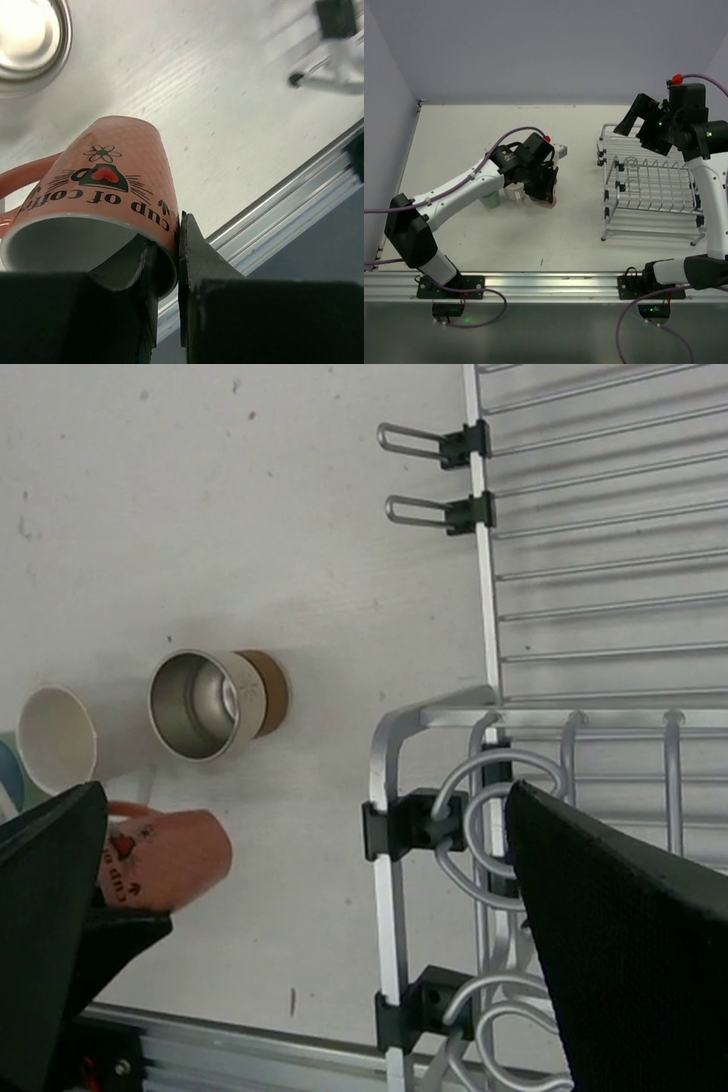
How long is a straight line from the fingertips to the steel-lined cup at (206,705)?
A. 38 cm
B. 8 cm
C. 14 cm
D. 23 cm
A. 38 cm
